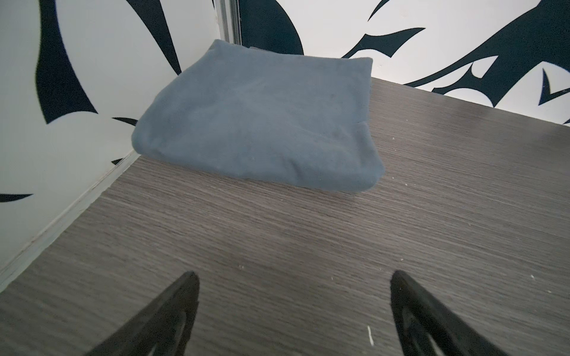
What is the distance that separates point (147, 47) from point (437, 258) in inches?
15.85

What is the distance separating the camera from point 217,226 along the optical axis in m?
0.173

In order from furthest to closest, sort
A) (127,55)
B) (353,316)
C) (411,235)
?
(127,55)
(411,235)
(353,316)

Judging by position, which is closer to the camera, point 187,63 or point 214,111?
point 214,111

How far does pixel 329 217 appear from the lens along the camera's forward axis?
0.188m

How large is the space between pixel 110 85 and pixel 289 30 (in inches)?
12.59

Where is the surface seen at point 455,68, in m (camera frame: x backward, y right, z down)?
(-0.371, 0.306, -0.177)

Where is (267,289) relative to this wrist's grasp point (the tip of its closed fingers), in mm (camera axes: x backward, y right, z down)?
(-53, -17, 31)

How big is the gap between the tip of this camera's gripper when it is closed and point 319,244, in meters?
0.081

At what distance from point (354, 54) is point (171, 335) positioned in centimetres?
46.3

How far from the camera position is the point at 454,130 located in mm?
300

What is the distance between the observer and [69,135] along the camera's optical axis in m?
0.209

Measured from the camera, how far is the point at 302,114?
232 mm

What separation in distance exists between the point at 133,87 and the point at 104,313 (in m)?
0.246

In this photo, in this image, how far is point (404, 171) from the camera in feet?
0.767

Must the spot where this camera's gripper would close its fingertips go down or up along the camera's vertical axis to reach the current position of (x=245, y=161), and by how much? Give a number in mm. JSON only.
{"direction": "up", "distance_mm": 59}

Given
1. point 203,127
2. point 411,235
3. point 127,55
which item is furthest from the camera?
point 127,55

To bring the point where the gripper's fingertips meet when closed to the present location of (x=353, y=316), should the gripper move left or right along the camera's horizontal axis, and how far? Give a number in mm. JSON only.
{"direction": "right", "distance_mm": 45}

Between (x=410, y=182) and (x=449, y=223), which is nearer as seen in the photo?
(x=449, y=223)

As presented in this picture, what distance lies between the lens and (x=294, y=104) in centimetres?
24.3

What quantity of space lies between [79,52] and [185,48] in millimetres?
153

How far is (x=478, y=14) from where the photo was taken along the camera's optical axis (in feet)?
1.058

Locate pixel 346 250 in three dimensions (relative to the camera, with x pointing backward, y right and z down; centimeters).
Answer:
(-17.0, 4.7, 6.4)

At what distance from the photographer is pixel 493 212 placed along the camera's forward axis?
0.689 feet

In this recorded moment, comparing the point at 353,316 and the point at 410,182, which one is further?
the point at 410,182

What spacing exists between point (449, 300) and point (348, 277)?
78 millimetres

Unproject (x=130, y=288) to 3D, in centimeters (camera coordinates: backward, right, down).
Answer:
(-14.0, -11.4, 7.7)
